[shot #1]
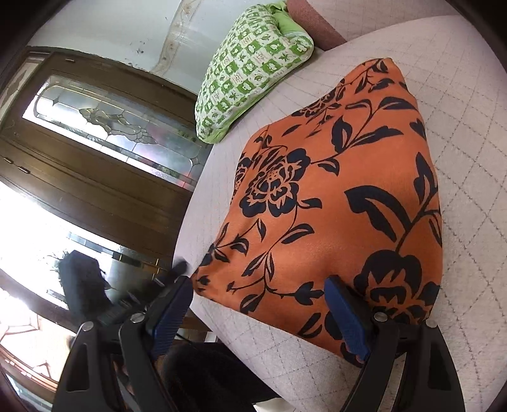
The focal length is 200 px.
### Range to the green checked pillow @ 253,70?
That's 40.8 cm.

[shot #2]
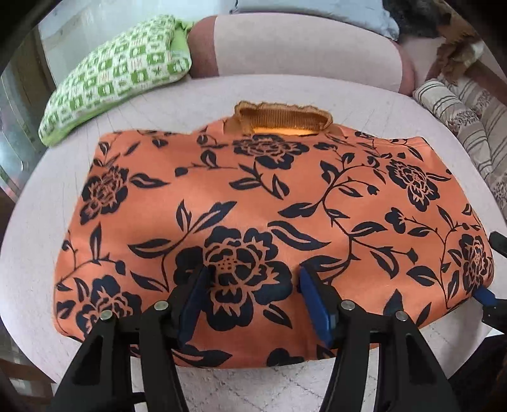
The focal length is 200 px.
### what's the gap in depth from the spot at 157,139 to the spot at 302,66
24.8 cm behind.

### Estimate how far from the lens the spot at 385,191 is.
Close to 15.7 cm.

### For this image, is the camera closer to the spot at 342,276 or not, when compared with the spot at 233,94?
Yes.

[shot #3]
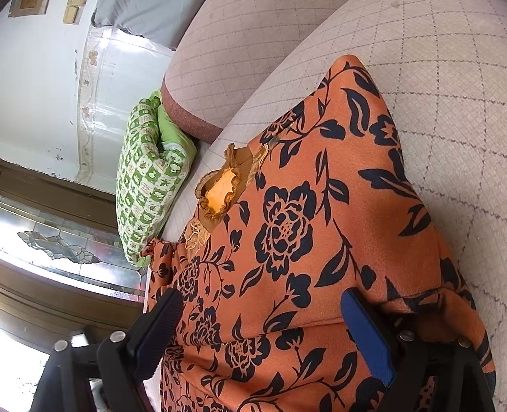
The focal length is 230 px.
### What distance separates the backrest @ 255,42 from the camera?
Depth: 34.7 cm.

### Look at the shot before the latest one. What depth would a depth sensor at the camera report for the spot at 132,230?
13.0 cm or so.

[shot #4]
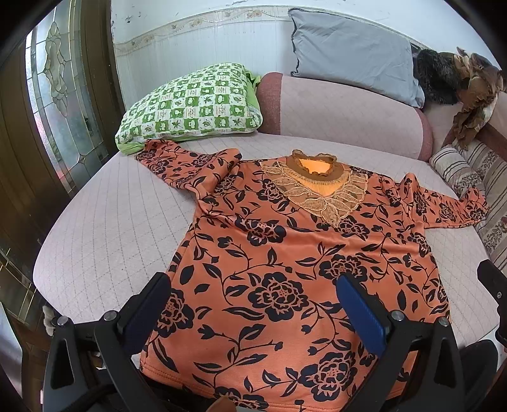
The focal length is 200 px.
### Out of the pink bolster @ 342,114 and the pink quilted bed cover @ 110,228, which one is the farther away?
The pink bolster is deeper.

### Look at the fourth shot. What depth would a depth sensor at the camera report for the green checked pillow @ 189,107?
That's 52.9 cm.

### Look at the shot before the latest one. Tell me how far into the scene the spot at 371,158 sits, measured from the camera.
About 10.9 cm.

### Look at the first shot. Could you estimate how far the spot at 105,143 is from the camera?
72.1 cm or so.

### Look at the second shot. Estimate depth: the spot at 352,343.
5.2 cm from the camera.

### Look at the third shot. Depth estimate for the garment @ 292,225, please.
15.3 cm.

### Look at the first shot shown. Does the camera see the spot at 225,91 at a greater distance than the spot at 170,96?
No.

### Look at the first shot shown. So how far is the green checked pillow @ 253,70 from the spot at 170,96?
It's about 77.3 cm.

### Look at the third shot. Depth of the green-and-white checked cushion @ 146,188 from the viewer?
54.7 cm.

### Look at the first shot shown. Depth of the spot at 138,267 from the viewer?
Looks like 86.6 cm.

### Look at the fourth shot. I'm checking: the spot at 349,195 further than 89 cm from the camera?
No.

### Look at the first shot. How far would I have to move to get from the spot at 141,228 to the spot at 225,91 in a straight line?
approx 74.2 cm

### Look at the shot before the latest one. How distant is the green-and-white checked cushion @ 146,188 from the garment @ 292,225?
~50.5 cm

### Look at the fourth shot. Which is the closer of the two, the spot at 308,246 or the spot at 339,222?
It's the spot at 308,246.

